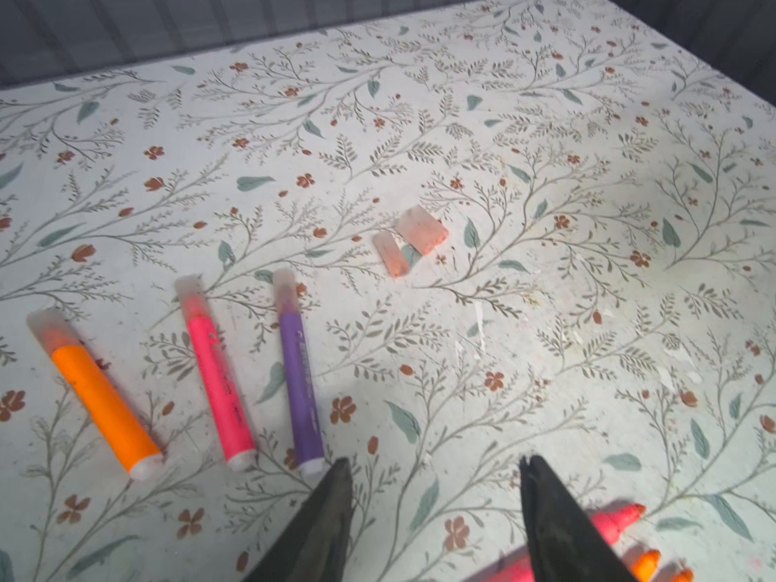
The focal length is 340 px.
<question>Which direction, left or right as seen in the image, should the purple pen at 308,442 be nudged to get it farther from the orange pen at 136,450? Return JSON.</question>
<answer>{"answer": "right"}</answer>
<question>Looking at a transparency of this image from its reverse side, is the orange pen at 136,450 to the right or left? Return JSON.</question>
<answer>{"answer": "right"}</answer>
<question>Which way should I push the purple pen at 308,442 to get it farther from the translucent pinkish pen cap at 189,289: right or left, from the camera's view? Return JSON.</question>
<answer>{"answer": "right"}</answer>
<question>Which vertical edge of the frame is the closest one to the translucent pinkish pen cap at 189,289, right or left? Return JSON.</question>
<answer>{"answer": "left"}</answer>
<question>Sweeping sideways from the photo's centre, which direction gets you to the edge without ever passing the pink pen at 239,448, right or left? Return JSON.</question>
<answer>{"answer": "right"}</answer>
